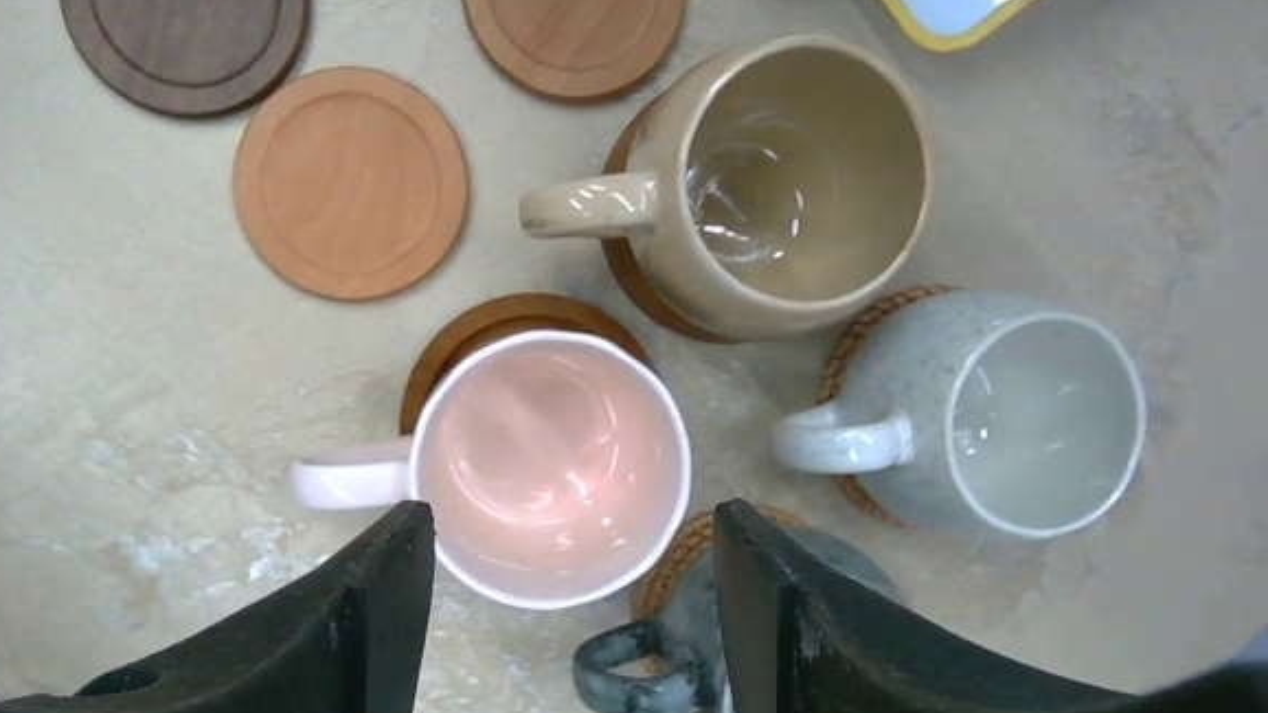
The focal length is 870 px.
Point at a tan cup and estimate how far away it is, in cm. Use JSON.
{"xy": [768, 202], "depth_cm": 34.7}
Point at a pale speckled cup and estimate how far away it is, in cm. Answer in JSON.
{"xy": [988, 411], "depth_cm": 36.6}
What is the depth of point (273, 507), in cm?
35.2
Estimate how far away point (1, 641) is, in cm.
34.4
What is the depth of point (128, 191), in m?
0.332
